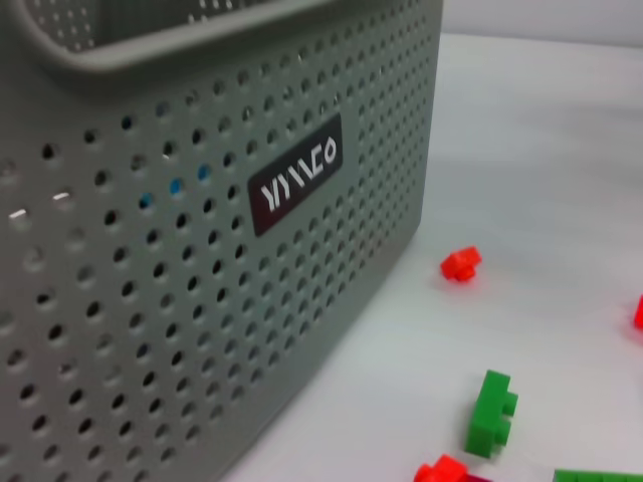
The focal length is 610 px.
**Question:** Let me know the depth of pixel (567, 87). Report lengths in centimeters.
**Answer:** approximately 61.7 cm

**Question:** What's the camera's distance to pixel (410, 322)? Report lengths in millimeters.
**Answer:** approximately 302 mm

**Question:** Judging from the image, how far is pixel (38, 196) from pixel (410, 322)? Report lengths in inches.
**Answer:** approximately 8.2 in

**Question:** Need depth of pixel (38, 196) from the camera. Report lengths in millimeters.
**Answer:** approximately 127 mm

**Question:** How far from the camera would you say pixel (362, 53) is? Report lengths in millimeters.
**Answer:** approximately 228 mm

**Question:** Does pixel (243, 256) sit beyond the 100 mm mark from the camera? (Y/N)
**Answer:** Y

